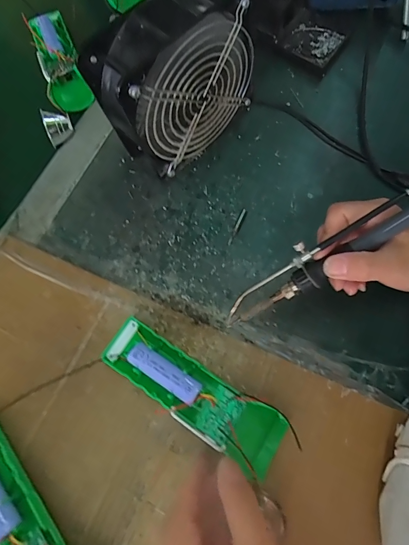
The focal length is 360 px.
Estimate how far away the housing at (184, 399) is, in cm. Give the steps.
Opposite edges: (119, 330), (276, 454)
Physical size ≈ 16.4 cm
Apparent size = √((276 − 119)² + (454 − 330)²) = 200 px
Distance = focal length × physical size ÷ apparent size = 360 × 16.4 ÷ 200 = 29.5 cm
